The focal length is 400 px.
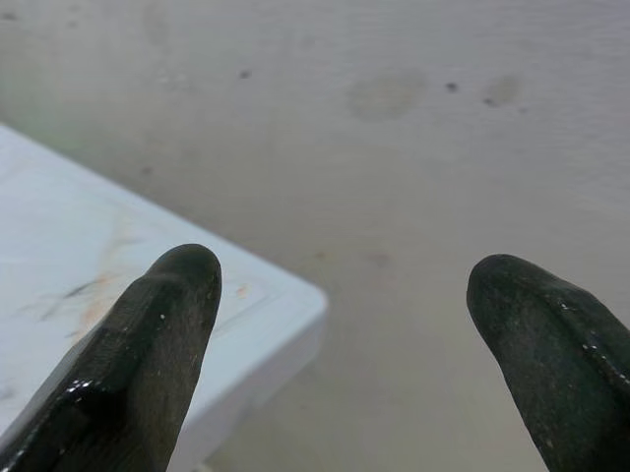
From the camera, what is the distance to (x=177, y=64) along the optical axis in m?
0.485

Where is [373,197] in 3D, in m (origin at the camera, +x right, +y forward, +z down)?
(0.051, 0.395, -0.041)

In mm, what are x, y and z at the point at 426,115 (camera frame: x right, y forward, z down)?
(90, 341, -106)

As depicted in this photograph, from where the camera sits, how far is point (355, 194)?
40.4 centimetres

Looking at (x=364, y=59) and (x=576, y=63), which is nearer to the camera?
(x=576, y=63)

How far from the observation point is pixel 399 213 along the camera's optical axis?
386 millimetres

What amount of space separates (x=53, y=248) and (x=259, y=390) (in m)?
0.169

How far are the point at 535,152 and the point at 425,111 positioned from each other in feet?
0.308

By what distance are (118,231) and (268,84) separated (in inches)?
8.67

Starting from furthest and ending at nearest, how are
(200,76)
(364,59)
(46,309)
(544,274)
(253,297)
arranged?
1. (200,76)
2. (364,59)
3. (253,297)
4. (46,309)
5. (544,274)

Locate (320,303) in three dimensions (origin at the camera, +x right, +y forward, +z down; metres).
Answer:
(-0.001, 0.275, 0.045)

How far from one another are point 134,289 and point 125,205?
30.6 centimetres

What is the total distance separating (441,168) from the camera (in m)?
0.350

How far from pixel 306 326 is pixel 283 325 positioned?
23 millimetres

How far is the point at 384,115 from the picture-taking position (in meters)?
0.362

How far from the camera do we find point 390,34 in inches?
13.22

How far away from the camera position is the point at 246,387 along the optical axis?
22.0 centimetres

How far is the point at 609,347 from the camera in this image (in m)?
0.062

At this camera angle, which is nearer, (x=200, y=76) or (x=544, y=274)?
(x=544, y=274)

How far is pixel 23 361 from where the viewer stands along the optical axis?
18.3 centimetres

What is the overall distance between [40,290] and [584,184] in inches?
14.57

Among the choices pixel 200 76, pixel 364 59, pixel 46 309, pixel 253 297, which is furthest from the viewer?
pixel 200 76

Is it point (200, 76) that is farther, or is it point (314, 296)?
point (200, 76)
